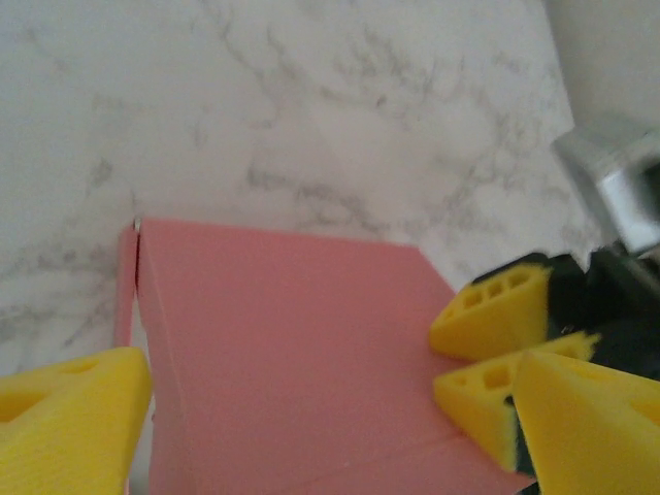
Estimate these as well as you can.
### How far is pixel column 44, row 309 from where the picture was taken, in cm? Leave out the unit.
18.1

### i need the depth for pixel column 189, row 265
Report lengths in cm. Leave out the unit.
17.9

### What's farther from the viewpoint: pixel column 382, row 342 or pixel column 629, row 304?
pixel column 382, row 342

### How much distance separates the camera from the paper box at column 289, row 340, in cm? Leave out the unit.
16.7

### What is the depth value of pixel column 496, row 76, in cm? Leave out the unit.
47.1

